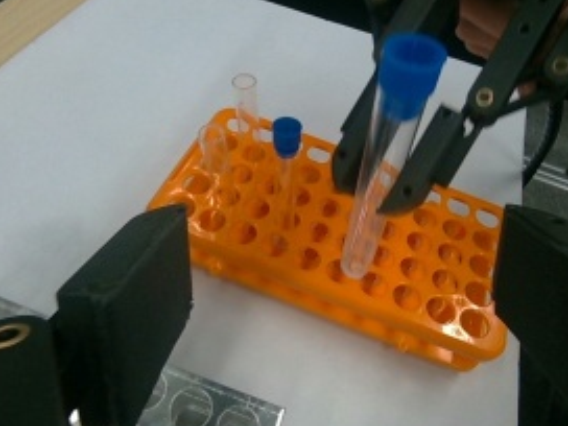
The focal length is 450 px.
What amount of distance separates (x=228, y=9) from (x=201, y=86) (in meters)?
0.14

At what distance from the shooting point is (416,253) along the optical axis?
30.5 centimetres

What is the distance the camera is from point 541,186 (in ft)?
4.50

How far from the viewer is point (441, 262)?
302mm

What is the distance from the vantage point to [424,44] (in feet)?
0.37

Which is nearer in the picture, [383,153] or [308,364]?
[383,153]

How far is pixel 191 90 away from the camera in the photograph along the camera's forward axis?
442 mm

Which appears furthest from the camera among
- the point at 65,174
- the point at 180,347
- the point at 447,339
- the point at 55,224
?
the point at 65,174

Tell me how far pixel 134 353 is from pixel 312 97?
0.41 m

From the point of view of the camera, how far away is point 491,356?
10.71 inches

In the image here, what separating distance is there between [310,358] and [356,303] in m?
0.06

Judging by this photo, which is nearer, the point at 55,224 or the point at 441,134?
the point at 441,134

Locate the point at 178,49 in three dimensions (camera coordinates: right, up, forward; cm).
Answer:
(-11.0, 17.2, 47.7)

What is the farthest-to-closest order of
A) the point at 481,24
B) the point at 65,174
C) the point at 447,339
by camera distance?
the point at 65,174 > the point at 447,339 > the point at 481,24

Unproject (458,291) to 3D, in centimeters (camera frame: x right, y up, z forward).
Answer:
(11.3, -5.1, 29.1)

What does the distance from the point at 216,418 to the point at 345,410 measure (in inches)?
4.32

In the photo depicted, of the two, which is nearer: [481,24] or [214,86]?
[481,24]

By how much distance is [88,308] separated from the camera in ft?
0.22

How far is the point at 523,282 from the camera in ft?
0.28

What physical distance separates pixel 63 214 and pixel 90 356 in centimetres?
31.1

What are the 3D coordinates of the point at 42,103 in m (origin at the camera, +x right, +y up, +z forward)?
(-0.215, 0.098, 0.411)

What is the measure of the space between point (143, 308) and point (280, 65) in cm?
43.8

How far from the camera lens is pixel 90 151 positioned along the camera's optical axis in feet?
1.26
